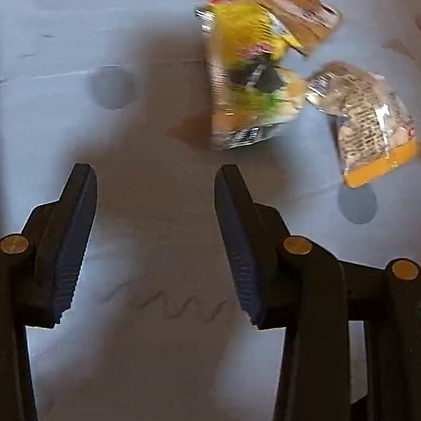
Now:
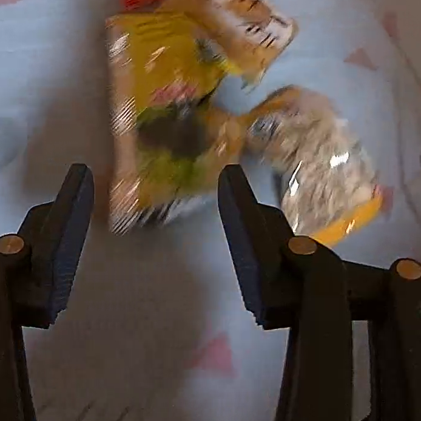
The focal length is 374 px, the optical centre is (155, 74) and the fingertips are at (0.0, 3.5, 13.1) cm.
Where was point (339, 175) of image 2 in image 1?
[381, 118]
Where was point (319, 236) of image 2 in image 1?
[369, 170]
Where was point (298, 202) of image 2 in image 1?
[350, 137]
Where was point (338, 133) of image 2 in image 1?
[379, 87]
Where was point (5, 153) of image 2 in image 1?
[125, 96]
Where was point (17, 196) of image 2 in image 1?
[138, 126]
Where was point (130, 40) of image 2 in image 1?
[217, 20]
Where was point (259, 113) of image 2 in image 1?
[315, 76]
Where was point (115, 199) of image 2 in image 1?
[214, 126]
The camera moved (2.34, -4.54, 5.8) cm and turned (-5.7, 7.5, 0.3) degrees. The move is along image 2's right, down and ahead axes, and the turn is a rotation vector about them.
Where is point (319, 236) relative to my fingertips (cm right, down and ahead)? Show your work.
Match in image 1: (369, 170)
Lens distortion: too large to triangulate
Depth by eye ≈ 16.1 cm
Right of the camera ≈ 8.1 cm
Down from the camera ≈ 8.1 cm
From the fingertips = (right, down, depth) - fingertips = (8.1, 8.1, 16.1) - (0.0, 3.5, 13.1) = (8.1, 4.6, 3.0) cm
Between the fingers? no
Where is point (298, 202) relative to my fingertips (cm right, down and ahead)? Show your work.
Match in image 1: (350, 137)
Lens distortion: large, but it mostly cancels out here
Corrected for the turn = (350, 137) rotated by (5.7, -7.5, -0.3) degrees = (290, 96)
Disparity in y = 96 - 202 = -106 px
Pixels from centre = 96 - 74 = 22 px
Depth = (focal length · move down - pixels from centre · move ahead) / disparity = (374 · (-4.54) - 22 · 5.8) / (-106) = (-1697.96 - 127.6) / (-106) = -1825.56 / (-106) = 17.2 cm
Right of the camera ≈ 7.3 cm
Down from the camera ≈ 6.5 cm
From the fingertips = (right, down, depth) - fingertips = (7.3, 6.5, 17.2) - (0.0, 3.5, 13.1) = (7.3, 3.0, 4.1) cm
Between the fingers? no
